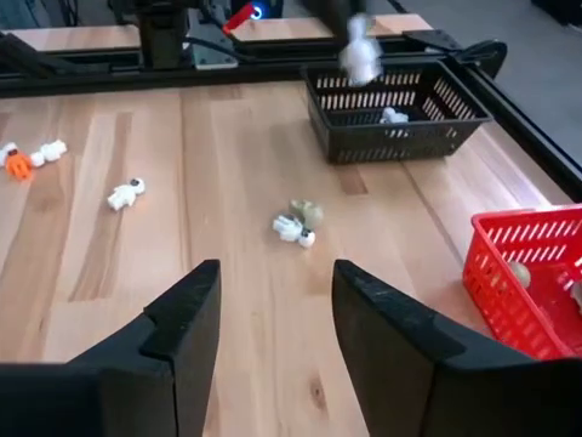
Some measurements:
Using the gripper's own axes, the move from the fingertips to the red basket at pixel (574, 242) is 23 centimeters right, 6 centimeters down and 17 centimeters forward.
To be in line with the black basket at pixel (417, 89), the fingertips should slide 18 centimeters right.
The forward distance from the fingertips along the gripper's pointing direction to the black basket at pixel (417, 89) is 36 centimeters.
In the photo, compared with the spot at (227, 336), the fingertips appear higher.
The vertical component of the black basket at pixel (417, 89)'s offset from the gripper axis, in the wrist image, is 4 centimeters up.
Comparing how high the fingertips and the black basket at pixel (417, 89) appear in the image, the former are lower.
